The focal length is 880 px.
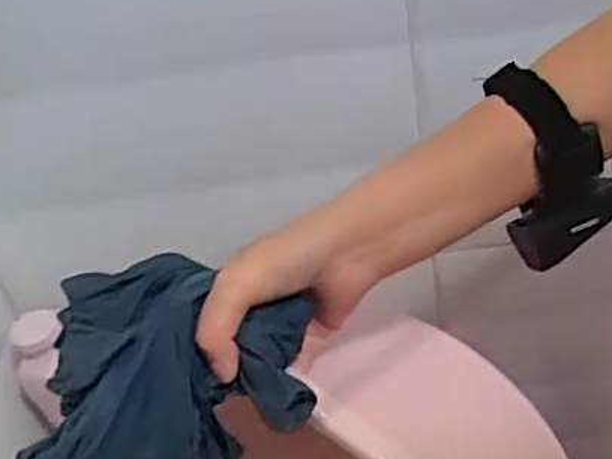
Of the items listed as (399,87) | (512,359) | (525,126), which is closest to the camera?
(525,126)

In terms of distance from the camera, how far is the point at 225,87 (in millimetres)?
675

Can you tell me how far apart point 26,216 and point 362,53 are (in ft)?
1.013

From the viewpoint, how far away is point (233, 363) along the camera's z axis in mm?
464

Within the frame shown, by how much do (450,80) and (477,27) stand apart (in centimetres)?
4.9

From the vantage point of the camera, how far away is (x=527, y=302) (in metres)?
0.826

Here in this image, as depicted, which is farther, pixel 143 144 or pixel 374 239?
pixel 143 144

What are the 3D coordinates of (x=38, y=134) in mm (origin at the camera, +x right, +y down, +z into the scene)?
(-204, -73, 704)

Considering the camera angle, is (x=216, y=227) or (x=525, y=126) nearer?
(x=525, y=126)

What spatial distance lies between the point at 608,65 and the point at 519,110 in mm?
53

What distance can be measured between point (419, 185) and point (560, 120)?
0.081m

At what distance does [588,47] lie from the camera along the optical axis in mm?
451

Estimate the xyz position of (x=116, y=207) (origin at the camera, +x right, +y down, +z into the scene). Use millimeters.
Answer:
(-156, -18, 750)

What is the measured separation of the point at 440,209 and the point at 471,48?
0.241m

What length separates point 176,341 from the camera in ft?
1.479

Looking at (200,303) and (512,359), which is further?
(512,359)

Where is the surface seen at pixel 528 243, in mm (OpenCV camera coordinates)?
(130, 8, 503)

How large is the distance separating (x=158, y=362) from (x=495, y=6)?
36.5cm

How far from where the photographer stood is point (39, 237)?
0.779m

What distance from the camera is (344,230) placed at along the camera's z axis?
1.521ft

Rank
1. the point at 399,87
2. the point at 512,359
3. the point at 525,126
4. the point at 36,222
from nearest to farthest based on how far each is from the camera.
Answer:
the point at 525,126, the point at 399,87, the point at 36,222, the point at 512,359

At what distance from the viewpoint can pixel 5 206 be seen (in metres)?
0.735

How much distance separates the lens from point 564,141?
1.473 feet
